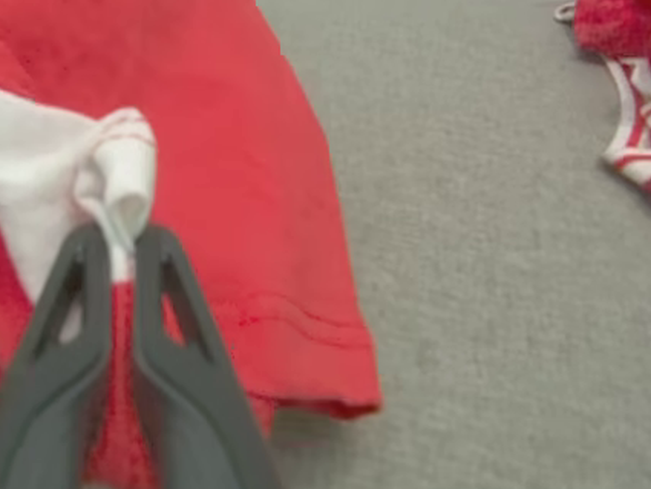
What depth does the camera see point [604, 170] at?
about 267 mm

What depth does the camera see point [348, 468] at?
about 173 mm

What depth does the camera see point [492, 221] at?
about 239 mm

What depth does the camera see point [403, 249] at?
about 224 mm

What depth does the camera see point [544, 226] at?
about 241 mm

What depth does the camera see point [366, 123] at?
about 270 mm

